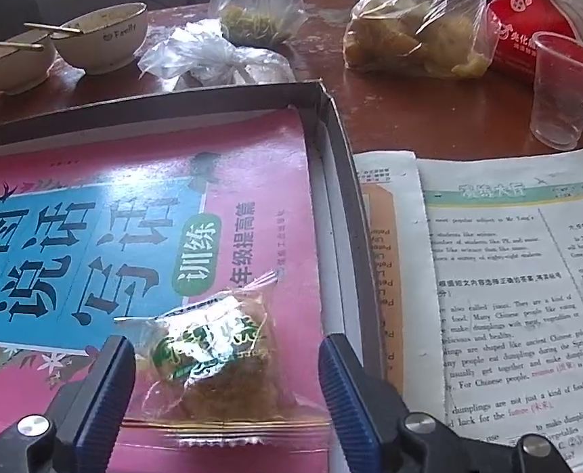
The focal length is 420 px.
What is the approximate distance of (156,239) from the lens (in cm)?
20.0

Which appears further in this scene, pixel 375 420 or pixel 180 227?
pixel 180 227

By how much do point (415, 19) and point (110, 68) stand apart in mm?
319

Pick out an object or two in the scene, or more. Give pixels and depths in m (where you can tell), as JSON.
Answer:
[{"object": "clear cup", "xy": [563, 88]}, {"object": "tray", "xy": [133, 109], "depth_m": 0.256}, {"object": "red tissue pack", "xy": [569, 28]}]

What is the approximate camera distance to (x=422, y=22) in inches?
12.43

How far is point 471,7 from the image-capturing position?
304mm

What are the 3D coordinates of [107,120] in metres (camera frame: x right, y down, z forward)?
(-0.125, -0.081, 0.259)

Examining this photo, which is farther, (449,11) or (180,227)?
(449,11)

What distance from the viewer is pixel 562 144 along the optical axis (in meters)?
0.264

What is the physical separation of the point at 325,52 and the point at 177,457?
387 mm

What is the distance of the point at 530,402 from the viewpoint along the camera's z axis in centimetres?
14.3

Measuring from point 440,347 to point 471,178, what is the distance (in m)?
0.123

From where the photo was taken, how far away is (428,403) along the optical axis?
146mm

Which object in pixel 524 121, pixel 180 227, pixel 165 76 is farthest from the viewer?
pixel 165 76

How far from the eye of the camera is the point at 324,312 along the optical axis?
165mm

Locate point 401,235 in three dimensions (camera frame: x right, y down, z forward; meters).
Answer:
(0.056, -0.001, 0.205)

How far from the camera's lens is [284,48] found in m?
0.413

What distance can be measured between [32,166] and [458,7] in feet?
1.223
